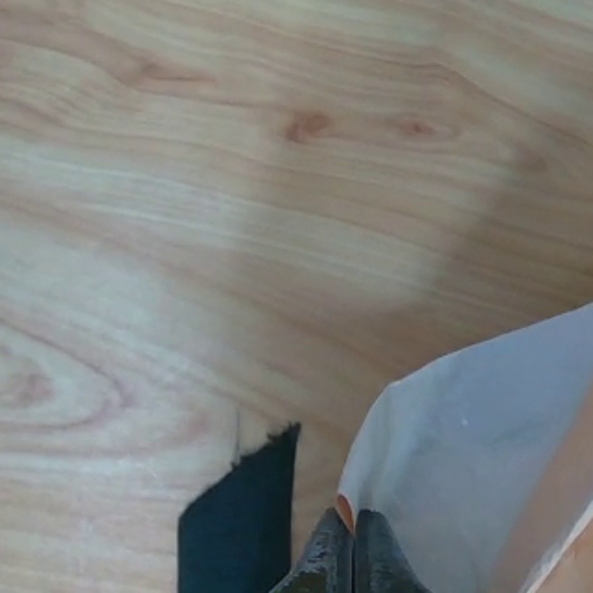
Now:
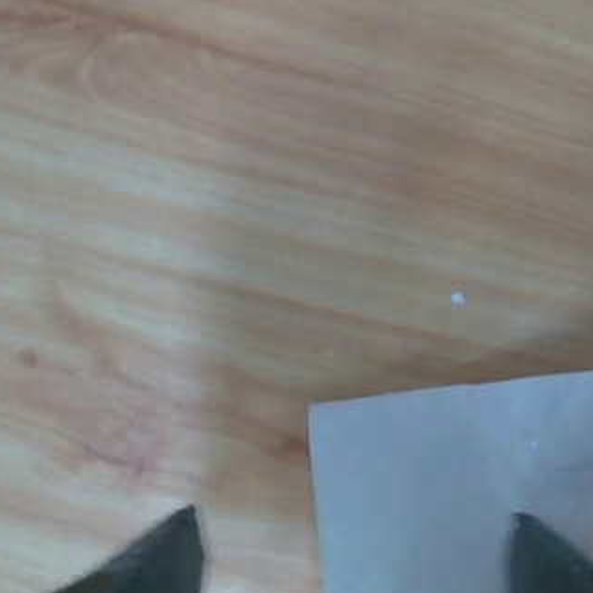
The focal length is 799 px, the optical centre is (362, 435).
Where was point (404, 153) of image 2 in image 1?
out of view
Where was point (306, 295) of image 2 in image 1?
out of view
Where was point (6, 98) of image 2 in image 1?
out of view
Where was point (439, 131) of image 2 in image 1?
out of view
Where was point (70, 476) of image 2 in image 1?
out of view
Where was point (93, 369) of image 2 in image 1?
out of view
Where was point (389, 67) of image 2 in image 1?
out of view
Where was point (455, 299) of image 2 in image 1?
out of view
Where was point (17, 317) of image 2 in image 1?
out of view
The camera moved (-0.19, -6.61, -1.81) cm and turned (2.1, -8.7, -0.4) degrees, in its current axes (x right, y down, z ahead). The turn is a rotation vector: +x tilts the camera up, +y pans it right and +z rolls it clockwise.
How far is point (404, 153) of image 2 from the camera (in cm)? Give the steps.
Match in image 1: out of view, so can't triangulate
Estimated depth ≈ 15.9 cm
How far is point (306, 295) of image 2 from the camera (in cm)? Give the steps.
Match in image 1: out of view, so can't triangulate
Estimated depth ≈ 16.7 cm
